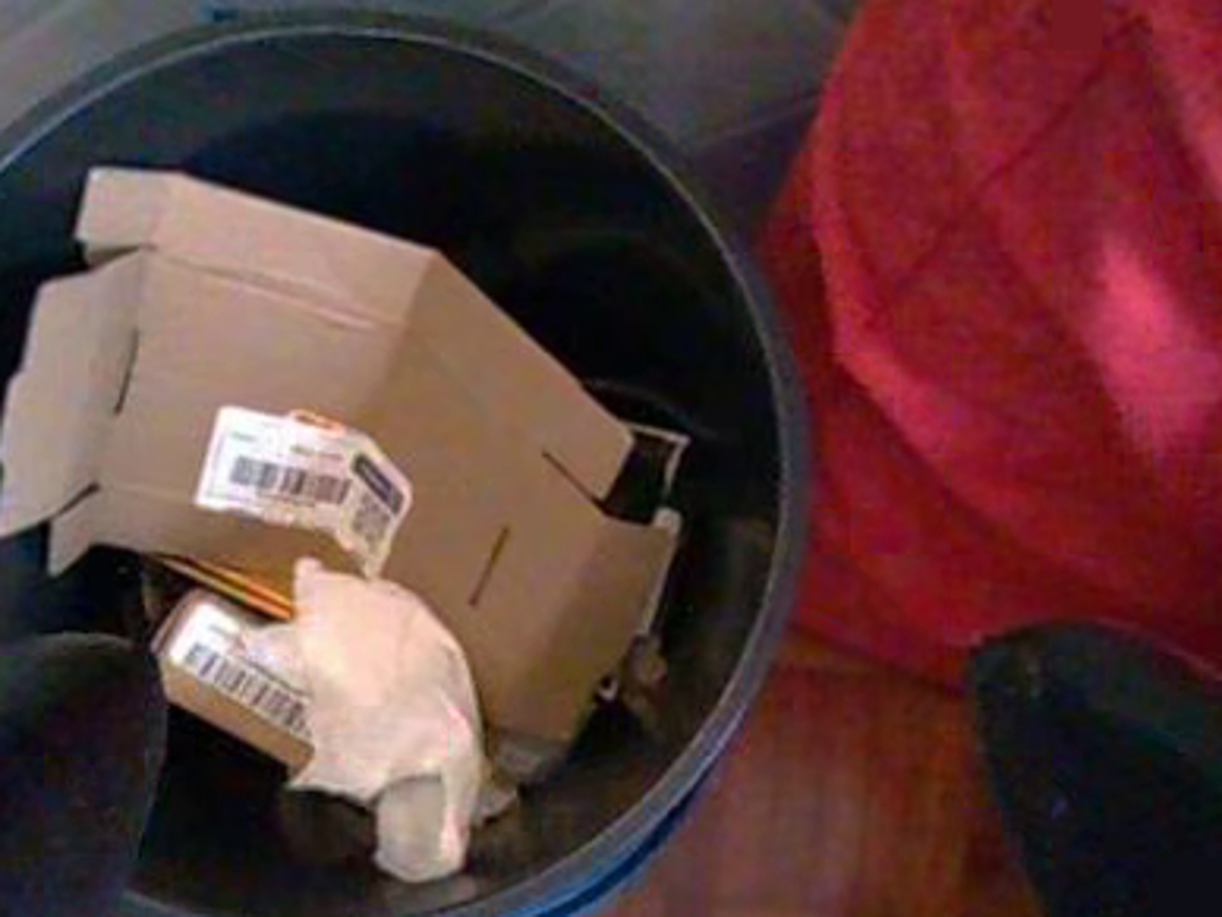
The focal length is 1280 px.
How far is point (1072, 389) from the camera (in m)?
0.344
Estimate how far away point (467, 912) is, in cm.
37.8
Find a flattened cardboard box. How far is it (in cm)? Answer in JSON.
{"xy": [325, 386], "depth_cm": 49.2}
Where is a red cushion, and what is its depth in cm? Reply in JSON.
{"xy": [1179, 196], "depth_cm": 26.7}
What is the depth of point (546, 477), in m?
0.476
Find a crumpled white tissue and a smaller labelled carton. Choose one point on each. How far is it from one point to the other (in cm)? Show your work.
Crumpled white tissue: at (385, 707), depth: about 45.1 cm
Smaller labelled carton: at (222, 672), depth: about 45.0 cm
Gap across the image: about 5.9 cm
Depth gap = 45.1 - 45.0 = 0.1 cm
Total distance = sqrt(gap across the image^2 + depth gap^2) = sqrt(5.9^2 + 0.1^2) = 5.9 cm
